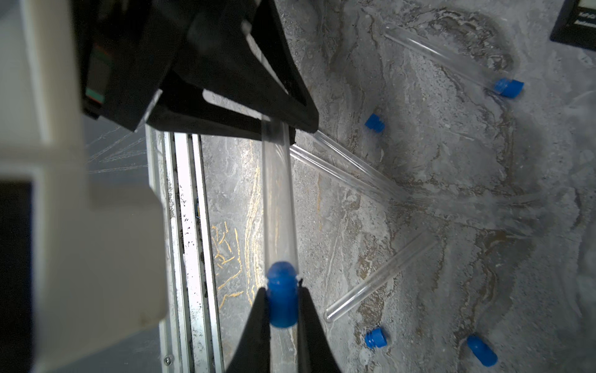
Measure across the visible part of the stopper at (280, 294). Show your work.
True size ≈ 1.3 cm
Edge pixels: (267, 295), (298, 294)
Size in the image = sqrt((298 - 267)^2 + (295 - 294)^2) = 31 px
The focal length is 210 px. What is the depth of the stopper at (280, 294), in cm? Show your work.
Depth = focal length * true size / size in the image = 210 * 1.3 / 31 = 8.8 cm
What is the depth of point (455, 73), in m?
0.246
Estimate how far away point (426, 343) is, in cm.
22.7
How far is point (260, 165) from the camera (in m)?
0.281
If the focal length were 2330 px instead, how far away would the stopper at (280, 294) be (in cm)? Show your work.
Depth = focal length * true size / size in the image = 2330 * 1.3 / 31 = 97.7 cm
